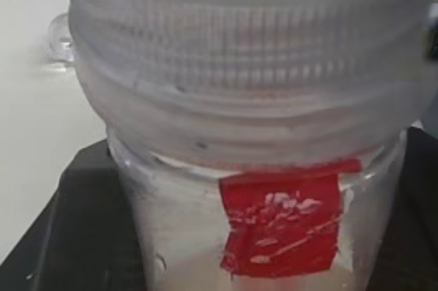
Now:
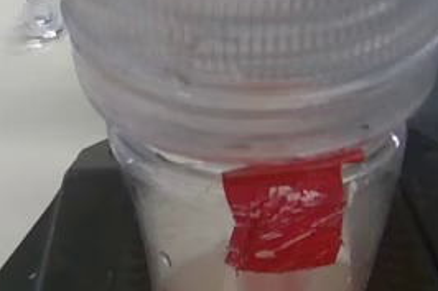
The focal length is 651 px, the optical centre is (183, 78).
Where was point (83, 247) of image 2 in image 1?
on the gripper
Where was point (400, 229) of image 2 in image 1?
on the gripper
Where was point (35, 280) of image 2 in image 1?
on the gripper
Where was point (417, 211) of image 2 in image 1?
on the gripper
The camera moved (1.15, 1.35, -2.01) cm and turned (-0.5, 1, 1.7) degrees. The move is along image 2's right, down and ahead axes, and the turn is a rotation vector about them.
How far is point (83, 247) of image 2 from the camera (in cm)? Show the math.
Match in image 1: it moves with the camera, so can't triangulate
Estimated depth ≈ 6.4 cm
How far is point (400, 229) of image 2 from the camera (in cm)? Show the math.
Match in image 1: it moves with the camera, so can't triangulate
Estimated depth ≈ 6.6 cm
